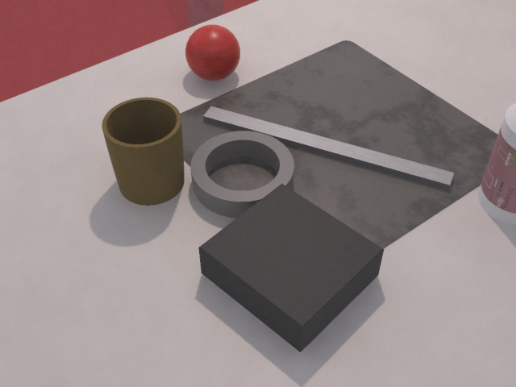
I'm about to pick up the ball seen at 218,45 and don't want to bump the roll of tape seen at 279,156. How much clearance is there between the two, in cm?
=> 10.7 cm
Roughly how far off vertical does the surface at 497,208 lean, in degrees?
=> 1 degree
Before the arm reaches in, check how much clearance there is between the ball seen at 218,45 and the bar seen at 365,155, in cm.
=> 4.4 cm
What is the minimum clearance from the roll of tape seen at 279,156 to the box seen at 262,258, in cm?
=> 0.4 cm
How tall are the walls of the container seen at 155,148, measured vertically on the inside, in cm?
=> 7.7 cm
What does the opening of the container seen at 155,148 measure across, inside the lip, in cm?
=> 6.7 cm
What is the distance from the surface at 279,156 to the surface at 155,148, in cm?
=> 13.6 cm
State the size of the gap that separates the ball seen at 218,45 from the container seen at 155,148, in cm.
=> 12.8 cm
